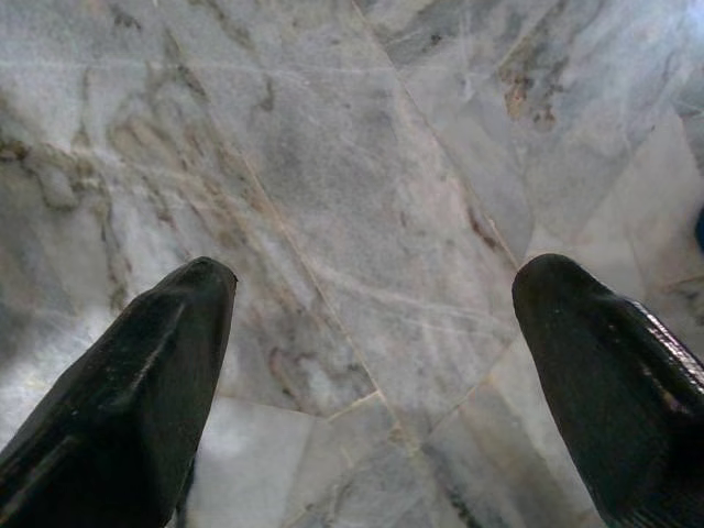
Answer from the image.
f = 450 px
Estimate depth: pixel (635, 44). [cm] around 88.5 cm
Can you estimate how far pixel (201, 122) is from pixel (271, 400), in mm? around 435 mm
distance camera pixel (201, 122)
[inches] around 26.9 in
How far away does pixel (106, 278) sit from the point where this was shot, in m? around 0.622 m
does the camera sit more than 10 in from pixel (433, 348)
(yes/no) yes
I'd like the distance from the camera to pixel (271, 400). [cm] around 63.8 cm
